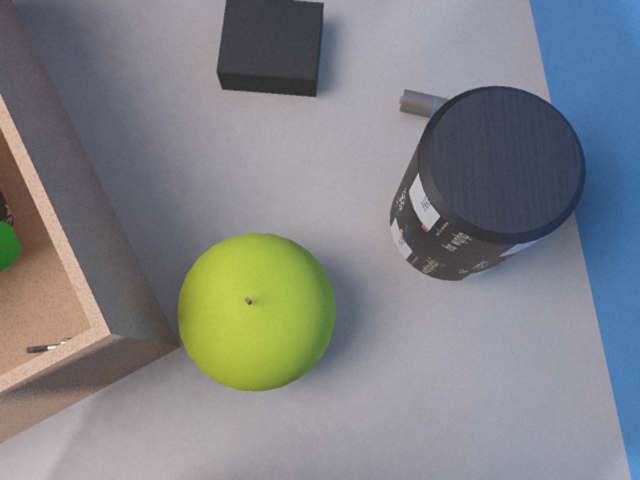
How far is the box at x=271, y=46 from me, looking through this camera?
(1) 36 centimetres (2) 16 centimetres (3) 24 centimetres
1
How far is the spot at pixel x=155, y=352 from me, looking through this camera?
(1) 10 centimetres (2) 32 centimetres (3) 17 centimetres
2
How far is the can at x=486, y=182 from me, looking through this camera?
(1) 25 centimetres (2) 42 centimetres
1
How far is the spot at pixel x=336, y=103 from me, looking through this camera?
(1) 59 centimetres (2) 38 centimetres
2
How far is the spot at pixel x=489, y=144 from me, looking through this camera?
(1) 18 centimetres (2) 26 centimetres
2
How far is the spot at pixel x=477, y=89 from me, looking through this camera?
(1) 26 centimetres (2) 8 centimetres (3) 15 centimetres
1
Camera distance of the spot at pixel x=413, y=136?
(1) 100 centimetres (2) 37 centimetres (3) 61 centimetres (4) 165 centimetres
2
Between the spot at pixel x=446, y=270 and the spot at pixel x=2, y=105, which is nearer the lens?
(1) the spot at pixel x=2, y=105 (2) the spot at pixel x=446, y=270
1
